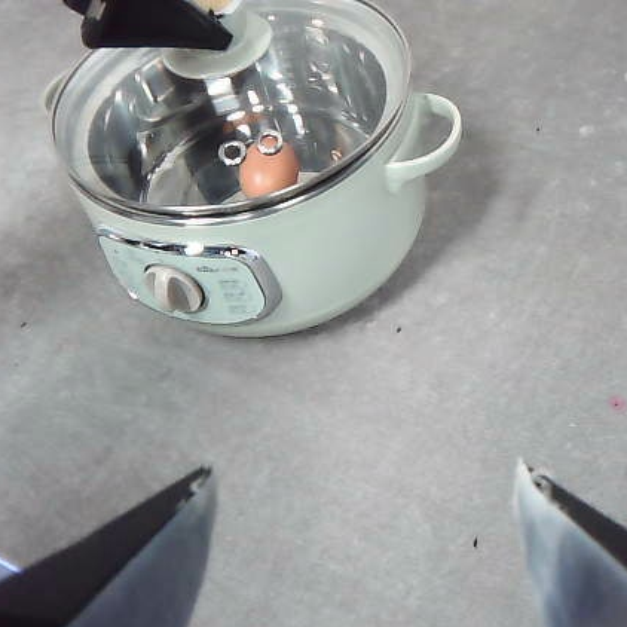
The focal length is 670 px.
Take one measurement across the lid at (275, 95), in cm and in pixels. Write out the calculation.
Real size ≈ 23.1 cm
Opposite edges: (68, 167), (407, 50)
Size in pixels = sqrt((407 - 68)^2 + (167 - 50)^2) = 359 px
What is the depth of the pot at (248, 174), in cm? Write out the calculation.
Real size ≈ 24.2 cm
Opposite edges: (94, 225), (452, 103)
Size in pixels = sqrt((452 - 94)^2 + (225 - 103)^2) = 378 px
Depth = focal length * real size / size in pixels = 670 * 24.2 / 378 = 42.9 cm
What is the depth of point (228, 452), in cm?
45.1
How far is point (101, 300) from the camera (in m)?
0.532
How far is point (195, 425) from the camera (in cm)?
46.4
